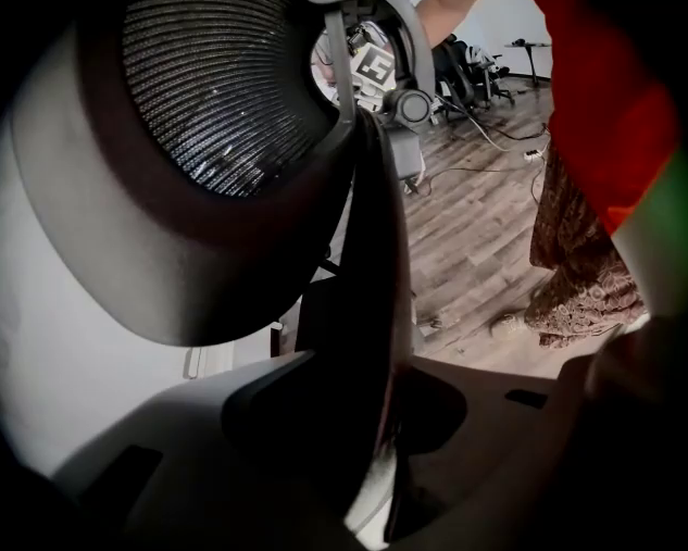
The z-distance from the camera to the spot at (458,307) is 0.840 m.
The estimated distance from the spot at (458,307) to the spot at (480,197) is 0.894 m.
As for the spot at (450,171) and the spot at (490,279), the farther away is the spot at (450,171).
